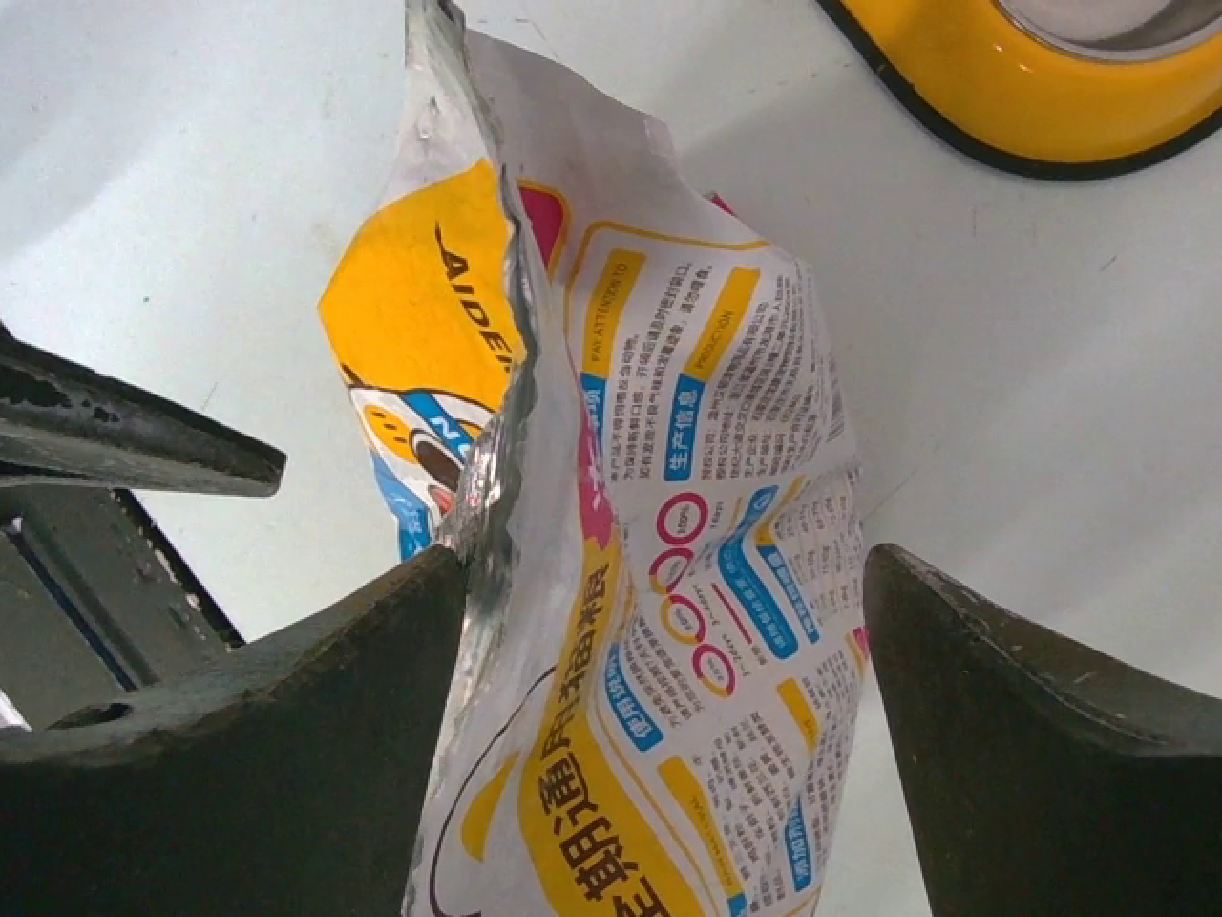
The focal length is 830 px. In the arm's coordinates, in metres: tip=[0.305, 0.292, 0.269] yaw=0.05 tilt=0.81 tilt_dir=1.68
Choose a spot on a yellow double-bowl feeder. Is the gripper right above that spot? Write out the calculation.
Yellow double-bowl feeder: pixel (1056, 106)
Where the gripper would land: (682, 492)
Gap right in the picture ≈ 0.161 m
Gap up in the picture ≈ 0.155 m
Picture right, in the arm's axes = (cos(yaw), sin(yaw)) = (cos(0.05), sin(0.05)) = (0.999, 0.050)
Picture up, in the arm's axes = (-sin(yaw), cos(yaw)) = (-0.050, 0.999)
Move = gap right × picture right + gap up × picture up = 0.161 × (0.999, 0.050) + 0.155 × (-0.050, 0.999) = (0.153, 0.163) m
New position = tip + move = (0.305, 0.292) + (0.153, 0.163) = (0.458, 0.455) m
Length of the move = √(0.153² + 0.163²) = 0.224 m
Lined up (within 0.02 m)? 0.224 ≥ 0.02, so no
